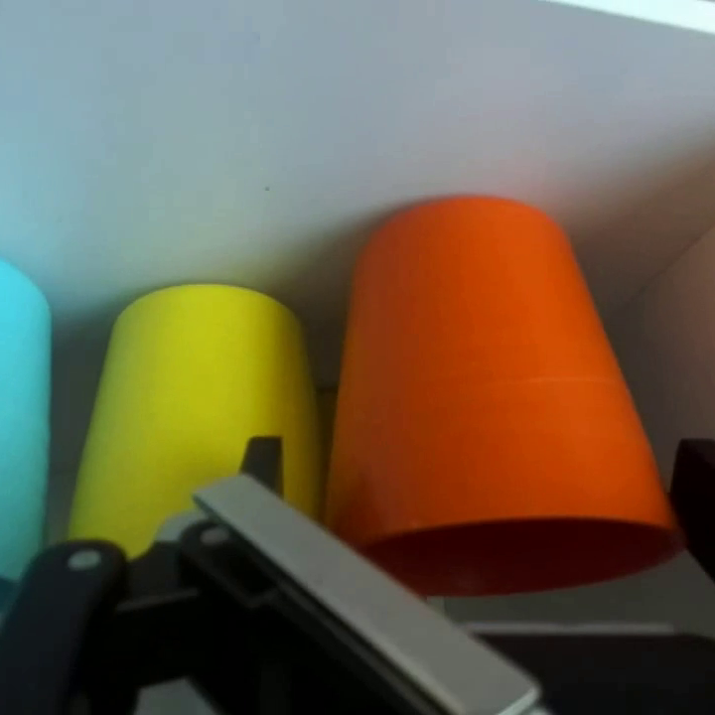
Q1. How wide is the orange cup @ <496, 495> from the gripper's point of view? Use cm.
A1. around 7 cm

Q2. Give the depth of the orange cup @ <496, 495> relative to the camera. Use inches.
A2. around 5 in

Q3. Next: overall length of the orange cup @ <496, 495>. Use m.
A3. around 0.10 m

